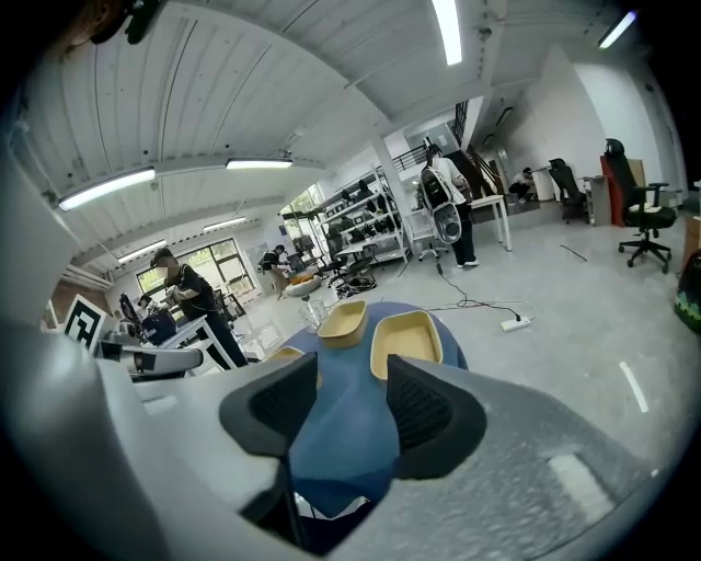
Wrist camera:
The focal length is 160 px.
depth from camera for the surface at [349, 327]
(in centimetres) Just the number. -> 46.9
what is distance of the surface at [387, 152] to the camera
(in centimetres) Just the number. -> 284.3
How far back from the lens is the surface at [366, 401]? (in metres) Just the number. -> 0.232
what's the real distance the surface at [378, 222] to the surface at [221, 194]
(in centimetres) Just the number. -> 340.8
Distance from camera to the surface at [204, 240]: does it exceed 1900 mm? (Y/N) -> Y.
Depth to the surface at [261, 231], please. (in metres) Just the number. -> 5.371
